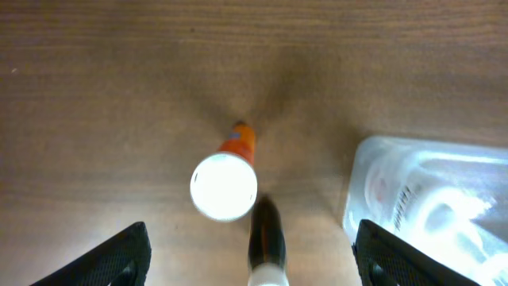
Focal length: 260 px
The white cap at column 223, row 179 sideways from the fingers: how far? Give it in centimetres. left 1.5
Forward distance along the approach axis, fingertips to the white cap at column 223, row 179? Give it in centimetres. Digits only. 3.9
